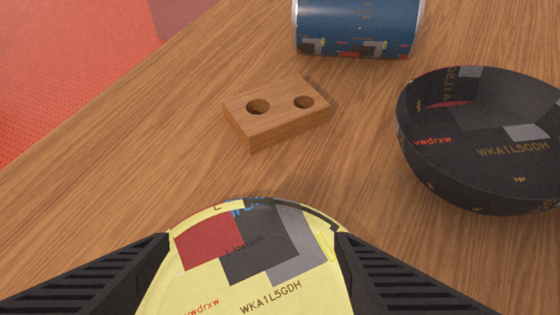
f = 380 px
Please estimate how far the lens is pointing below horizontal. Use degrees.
47°
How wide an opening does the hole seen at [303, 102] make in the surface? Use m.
0.017 metres
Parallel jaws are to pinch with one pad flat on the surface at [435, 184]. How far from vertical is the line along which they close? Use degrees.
69°
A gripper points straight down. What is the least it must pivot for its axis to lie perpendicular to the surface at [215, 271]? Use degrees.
0°
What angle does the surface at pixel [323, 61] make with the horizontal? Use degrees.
0°
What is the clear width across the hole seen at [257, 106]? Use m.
0.019 metres
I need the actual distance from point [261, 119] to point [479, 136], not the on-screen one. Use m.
0.163 metres
